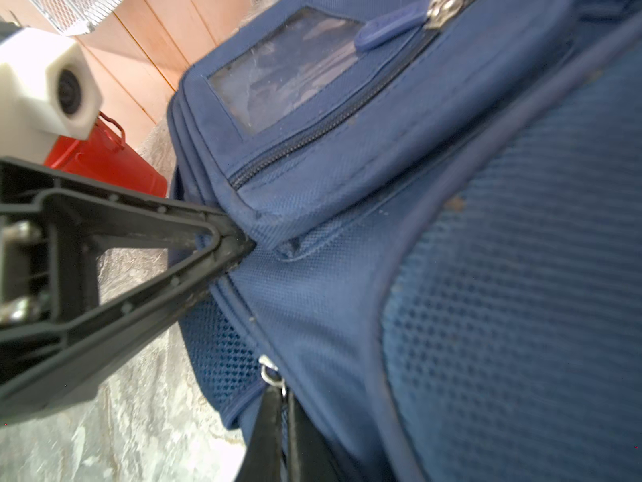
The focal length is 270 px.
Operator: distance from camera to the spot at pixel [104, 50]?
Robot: ~14.3 inches
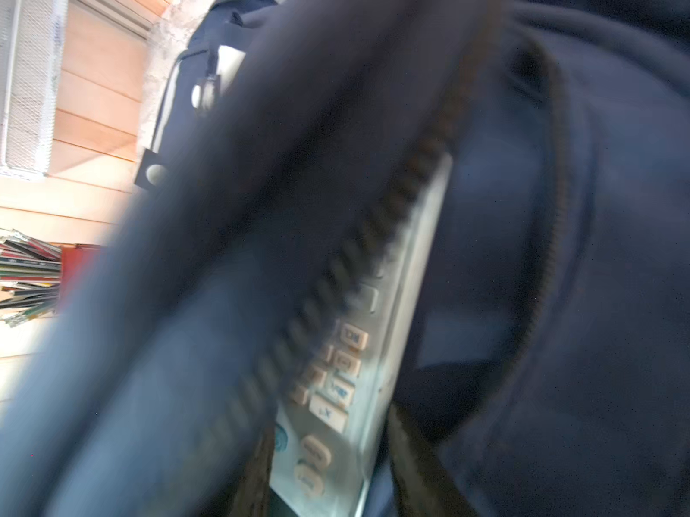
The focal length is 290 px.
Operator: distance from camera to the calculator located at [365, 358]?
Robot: ~3.5 inches
